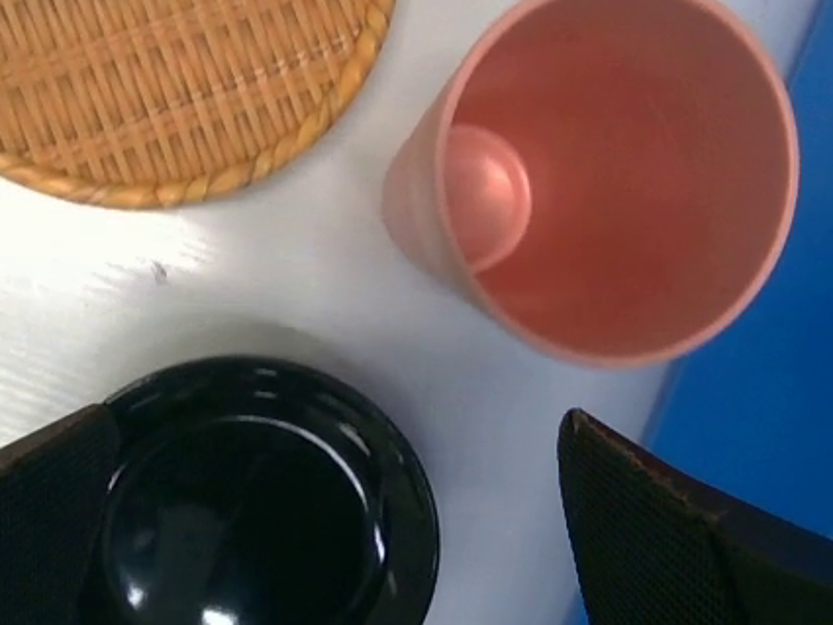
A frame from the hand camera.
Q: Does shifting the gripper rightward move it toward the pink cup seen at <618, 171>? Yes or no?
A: yes
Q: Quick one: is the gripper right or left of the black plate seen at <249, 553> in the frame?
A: right
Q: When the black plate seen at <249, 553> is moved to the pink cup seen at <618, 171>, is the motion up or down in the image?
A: up
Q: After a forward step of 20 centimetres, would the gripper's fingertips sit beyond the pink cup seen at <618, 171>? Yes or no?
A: yes
